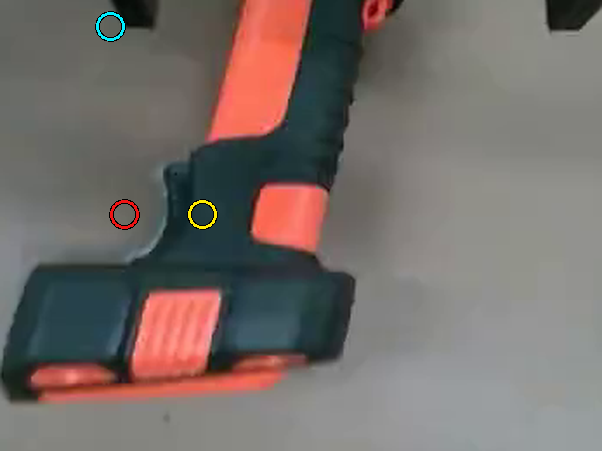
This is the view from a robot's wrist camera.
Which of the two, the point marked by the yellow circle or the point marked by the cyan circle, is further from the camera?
Comparing the point marked by the cyan circle and the point marked by the yellow circle, the more distant object is the point marked by the cyan circle.
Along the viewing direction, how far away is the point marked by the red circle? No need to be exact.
The point marked by the red circle sits 0.26 m from the camera.
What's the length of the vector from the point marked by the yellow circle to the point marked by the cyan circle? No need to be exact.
Taking depth into account, the point marked by the yellow circle and the point marked by the cyan circle are 0.11 m apart.
